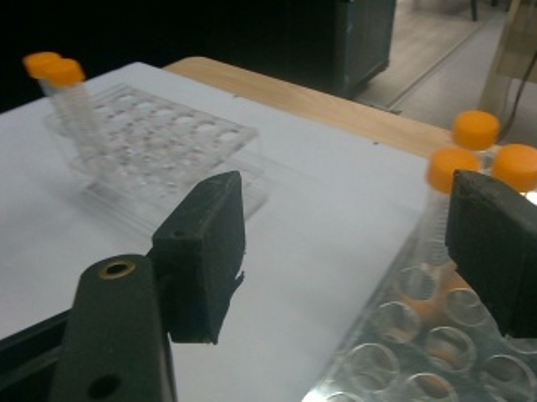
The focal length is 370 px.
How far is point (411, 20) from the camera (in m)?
2.98
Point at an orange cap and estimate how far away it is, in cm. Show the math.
Location: (475, 129)
Edge pixels: (452, 130), (497, 130)
Apparent size = 497 − 452 = 45 px
Real size ≈ 2.1 cm
Distance = focal length × real size / apparent size = 370 × 2.1 / 45 = 17.3 cm
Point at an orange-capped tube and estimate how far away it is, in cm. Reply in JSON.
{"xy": [519, 161], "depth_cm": 15.3}
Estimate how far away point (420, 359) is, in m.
0.15
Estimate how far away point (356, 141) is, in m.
0.39
